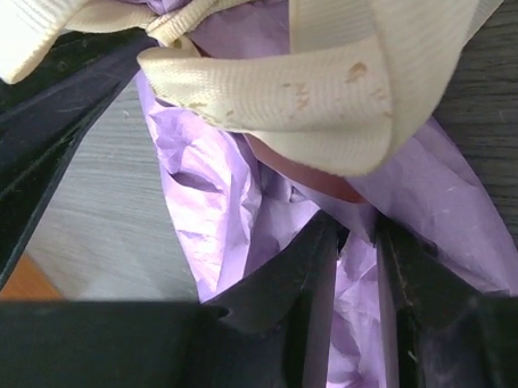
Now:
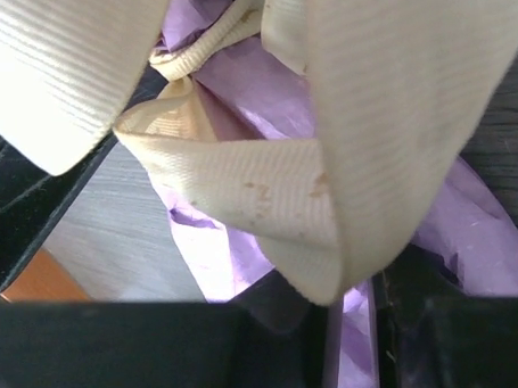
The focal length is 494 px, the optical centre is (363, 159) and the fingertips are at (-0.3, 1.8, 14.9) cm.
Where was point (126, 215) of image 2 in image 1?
[109, 195]
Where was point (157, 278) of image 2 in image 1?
[134, 264]
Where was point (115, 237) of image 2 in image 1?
[94, 220]
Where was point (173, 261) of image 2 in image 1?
[156, 244]
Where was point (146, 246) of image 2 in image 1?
[125, 228]
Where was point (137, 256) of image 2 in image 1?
[115, 241]
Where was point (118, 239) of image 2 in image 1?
[97, 222]
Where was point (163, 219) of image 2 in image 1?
[149, 198]
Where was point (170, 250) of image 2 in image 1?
[152, 232]
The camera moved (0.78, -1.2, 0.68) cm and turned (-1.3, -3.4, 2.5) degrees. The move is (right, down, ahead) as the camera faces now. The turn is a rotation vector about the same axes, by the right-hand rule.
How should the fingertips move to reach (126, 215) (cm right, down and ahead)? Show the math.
Same point in image 1: (109, 195)
Lens distortion: small
Without the rotation = (109, 195) rotated by (1.3, 3.4, -2.5) degrees = (147, 193)
Parallax in y = 193 − 215 = -22 px
Pixels from centre = 193 − 159 = 34 px
Depth = (focal length × move down − pixels from centre × move ahead) / parallax = (494 × (-1.2) − 34 × 0.68) / (-22) = (-592.8 − 23.12) / (-22) = -615.92 / (-22) = 28.0 cm
Right of the camera = (x − centre x) × depth / focal length = (126 − 363) × 28.0 / 494 = -13.4 cm
Down from the camera = (y − centre y) × depth / focal length = (215 − 159) × 28.0 / 494 = 3.2 cm
Offset = (right, down, depth) − fingertips = (-13.4, 3.2, 28.0) − (-0.3, 1.8, 14.9) = (-13.1, 1.4, 13.1) cm
Is that point where the fingertips would close? no
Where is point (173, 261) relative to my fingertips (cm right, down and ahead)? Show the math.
Same point in image 1: (156, 244)
Lens distortion: small
Without the rotation = (156, 244) rotated by (1.3, 3.4, -2.5) degrees = (194, 239)
Parallax in y = 239 − 261 = -22 px
Pixels from centre = 239 − 159 = 80 px
Depth = (focal length × move down − pixels from centre × move ahead) / parallax = (494 × (-1.2) − 80 × 0.68) / (-22) = (-592.8 − 54.4) / (-22) = -647.2 / (-22) = 29.4 cm
Right of the camera = (x − centre x) × depth / focal length = (173 − 363) × 29.4 / 494 = -11.3 cm
Down from the camera = (y − centre y) × depth / focal length = (261 − 159) × 29.4 / 494 = 6.1 cm
Offset = (right, down, depth) − fingertips = (-11.3, 6.1, 29.4) − (-0.3, 1.8, 14.9) = (-11.0, 4.3, 14.5) cm
Is that point where the fingertips would close? no
